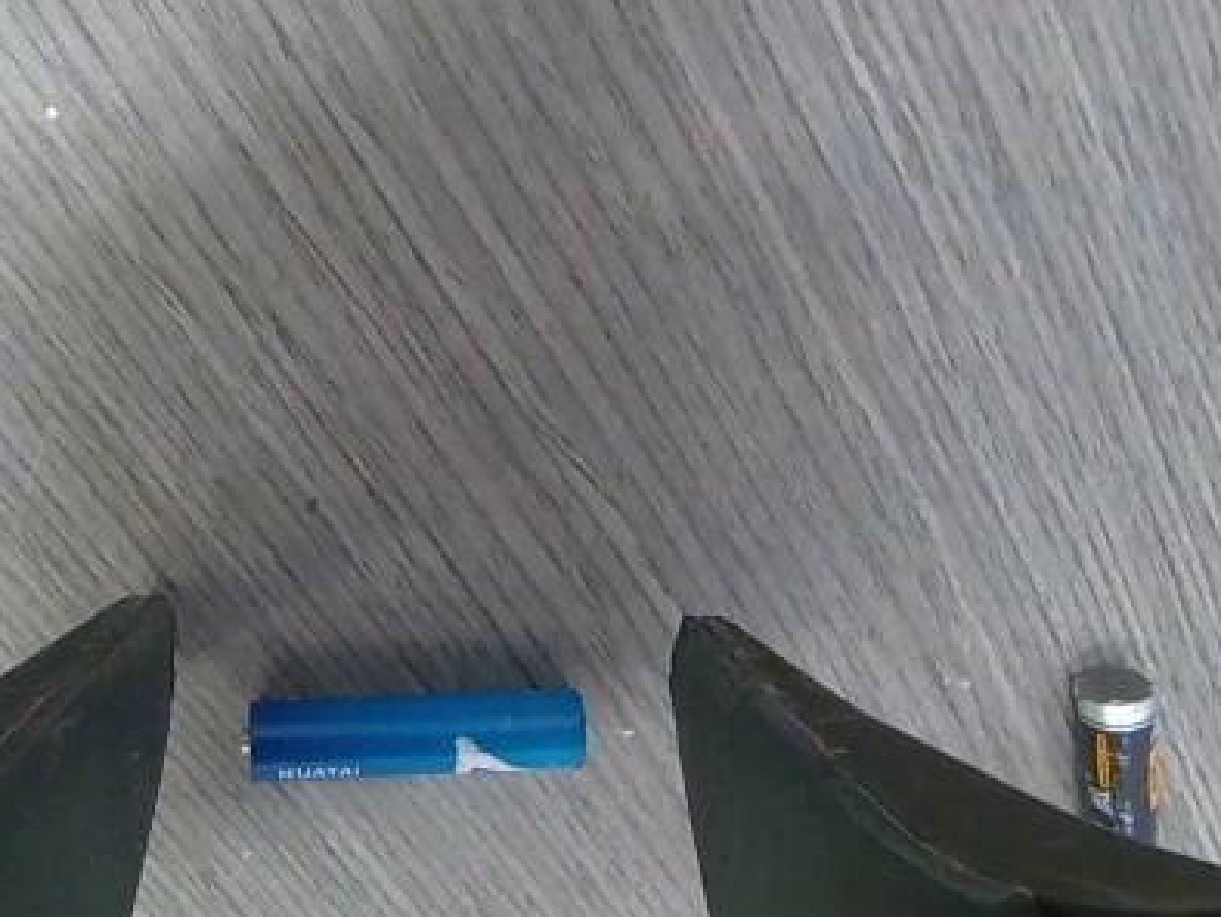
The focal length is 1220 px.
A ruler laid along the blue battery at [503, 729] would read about 4.2 cm.
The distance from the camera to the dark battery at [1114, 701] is 16.5 cm.
